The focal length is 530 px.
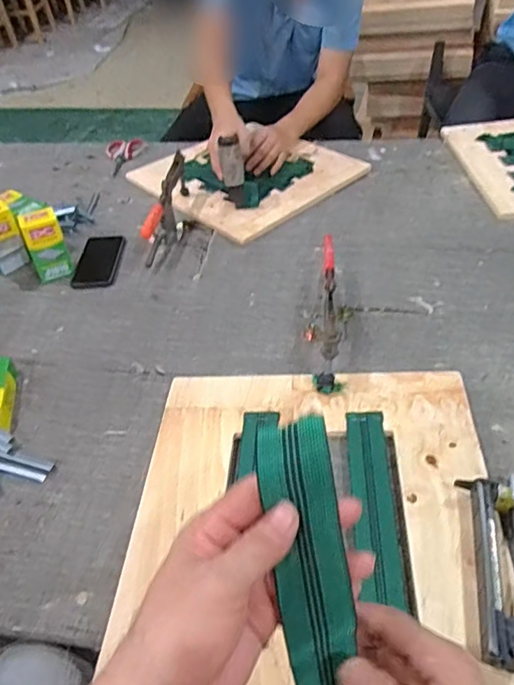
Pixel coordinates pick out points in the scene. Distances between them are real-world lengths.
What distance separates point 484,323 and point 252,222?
49.4 centimetres

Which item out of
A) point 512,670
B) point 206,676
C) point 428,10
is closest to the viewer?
point 206,676

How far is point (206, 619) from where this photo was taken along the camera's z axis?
0.906 ft

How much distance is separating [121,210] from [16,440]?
622 mm

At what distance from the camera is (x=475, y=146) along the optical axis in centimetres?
121.8

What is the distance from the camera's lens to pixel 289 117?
4.226 feet

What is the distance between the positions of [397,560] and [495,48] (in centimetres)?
152.5

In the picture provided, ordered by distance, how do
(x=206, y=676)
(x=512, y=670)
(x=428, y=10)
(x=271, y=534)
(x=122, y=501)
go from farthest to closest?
(x=428, y=10)
(x=122, y=501)
(x=512, y=670)
(x=271, y=534)
(x=206, y=676)

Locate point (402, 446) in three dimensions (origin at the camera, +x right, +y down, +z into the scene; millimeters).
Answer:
(179, 128, 651)

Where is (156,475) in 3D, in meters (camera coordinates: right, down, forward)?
(-0.122, 0.162, 0.647)

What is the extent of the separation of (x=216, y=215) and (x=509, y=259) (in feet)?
1.86

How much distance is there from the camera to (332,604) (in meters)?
0.33

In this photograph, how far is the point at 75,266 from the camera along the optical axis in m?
1.01

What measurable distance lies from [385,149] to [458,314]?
61.4 cm

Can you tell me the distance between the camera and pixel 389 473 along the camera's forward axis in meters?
0.63

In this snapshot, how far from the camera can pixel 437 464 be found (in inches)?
24.67

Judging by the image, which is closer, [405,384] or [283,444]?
[283,444]

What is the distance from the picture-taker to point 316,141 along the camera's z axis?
1.32 metres

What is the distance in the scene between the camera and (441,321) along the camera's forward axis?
0.83 m

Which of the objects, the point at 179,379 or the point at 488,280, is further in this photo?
the point at 488,280

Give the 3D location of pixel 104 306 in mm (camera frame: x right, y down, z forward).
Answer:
(-266, -63, 924)

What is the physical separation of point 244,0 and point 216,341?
3.076 ft
